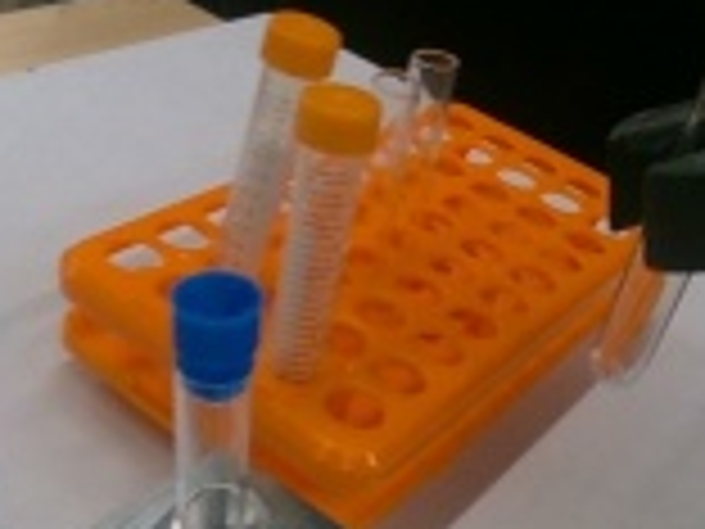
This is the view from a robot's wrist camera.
Tell me the distance from the viewpoint to point x=616, y=413.
A) 0.383 m
B) 0.273 m
C) 0.753 m
D) 0.537 m
A

Tell me how far into the scene point x=51, y=228 sits, measured from the camera.
A) 0.844 m
B) 0.397 m
B

Need depth of point x=553, y=92 from the camera.
A) 0.685 m
B) 1.222 m
B

point x=354, y=508 or point x=485, y=228 nearer to camera
A) point x=354, y=508
B) point x=485, y=228
A

Depth estimate for point x=74, y=409, please.
A) 0.314 m
B) 0.145 m
A

Depth of point x=11, y=115 from the viewer?
A) 0.468 m
B) 0.231 m
C) 0.950 m
D) 1.926 m
A

